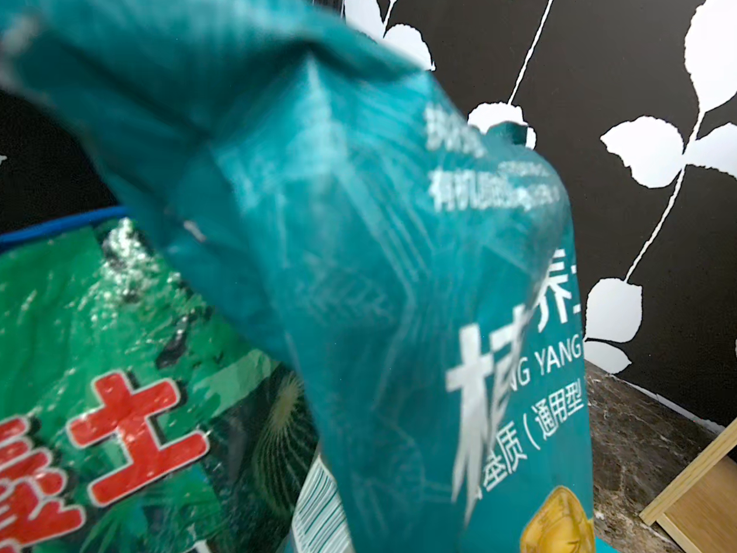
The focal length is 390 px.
Measure the spot at (615, 67) to the spot at (44, 518), straight line. [cm]
55.8
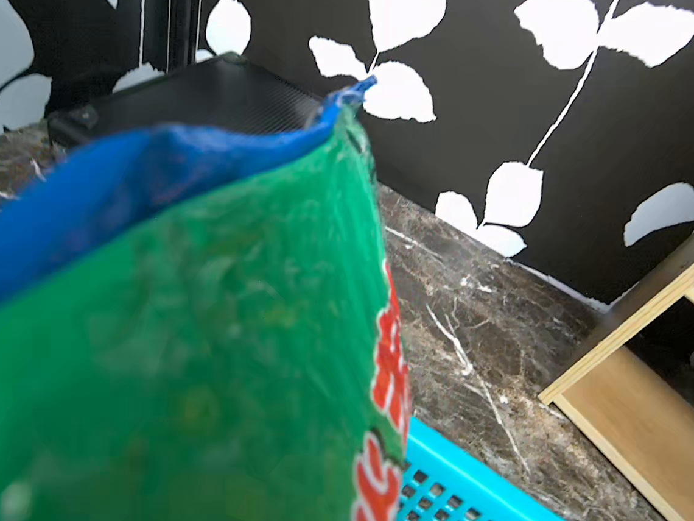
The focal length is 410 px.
Measure the spot at (448, 348) to the spot at (683, 120), straight line. [cm]
34.2
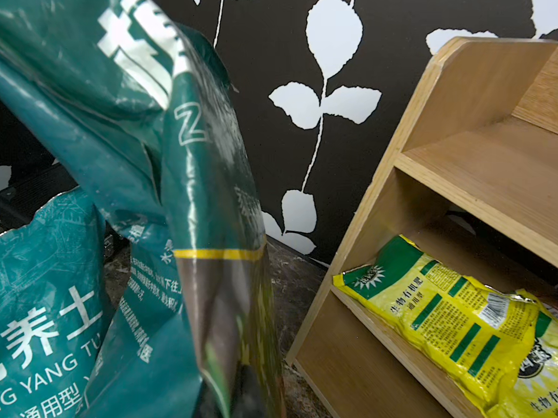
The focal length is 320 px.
Measure the spot at (371, 237) to the spot at (391, 403), straight line. [cm]
23.4
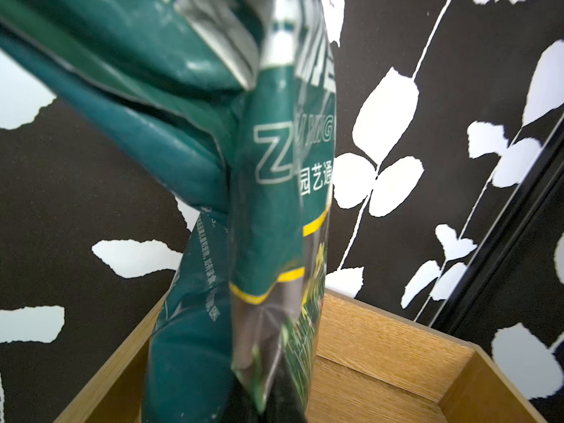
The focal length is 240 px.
Measure the spot at (474, 297) to the spot at (453, 210), straight line. [cm]
17.6
